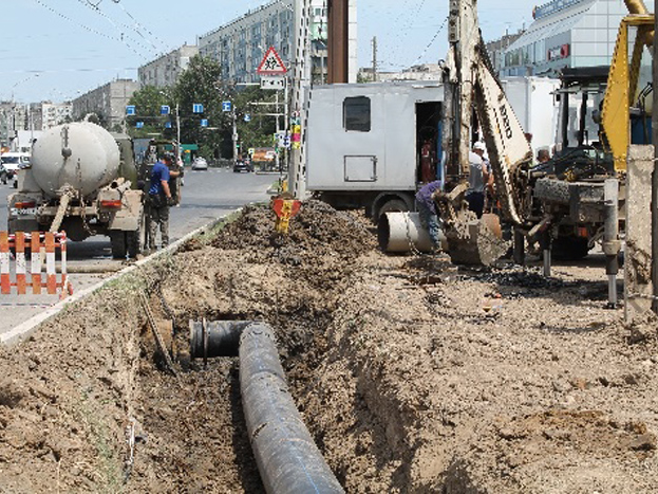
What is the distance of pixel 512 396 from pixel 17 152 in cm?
7521

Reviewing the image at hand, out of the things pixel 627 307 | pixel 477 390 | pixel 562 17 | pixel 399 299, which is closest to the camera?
pixel 477 390

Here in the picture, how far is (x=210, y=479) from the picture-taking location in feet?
32.6

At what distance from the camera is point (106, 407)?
8967 mm

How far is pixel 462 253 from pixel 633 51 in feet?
12.1

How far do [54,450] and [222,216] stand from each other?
20651mm

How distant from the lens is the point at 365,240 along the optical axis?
2034 cm

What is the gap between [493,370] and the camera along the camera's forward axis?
821 centimetres

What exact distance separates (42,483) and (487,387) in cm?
306

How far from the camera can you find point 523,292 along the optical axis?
42.0 ft

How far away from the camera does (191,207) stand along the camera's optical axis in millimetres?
35646

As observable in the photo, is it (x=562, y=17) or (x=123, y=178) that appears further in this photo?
(x=562, y=17)

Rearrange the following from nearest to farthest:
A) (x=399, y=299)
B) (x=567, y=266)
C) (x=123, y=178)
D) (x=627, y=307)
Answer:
(x=627, y=307) → (x=399, y=299) → (x=567, y=266) → (x=123, y=178)

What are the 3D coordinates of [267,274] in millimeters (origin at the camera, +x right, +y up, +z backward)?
(-875, -392, -15937)

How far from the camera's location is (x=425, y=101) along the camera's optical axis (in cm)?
2376

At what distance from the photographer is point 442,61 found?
15555 millimetres

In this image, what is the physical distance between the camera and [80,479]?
6954mm

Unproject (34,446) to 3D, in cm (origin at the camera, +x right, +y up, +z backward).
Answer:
(-182, -123, -688)

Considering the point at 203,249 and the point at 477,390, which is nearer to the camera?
the point at 477,390

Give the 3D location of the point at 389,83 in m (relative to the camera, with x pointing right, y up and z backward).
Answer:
(1.29, 3.52, -24.03)

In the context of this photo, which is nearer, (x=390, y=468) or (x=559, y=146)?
(x=390, y=468)

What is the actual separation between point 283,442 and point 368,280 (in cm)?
561

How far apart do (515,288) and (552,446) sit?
7.31 meters
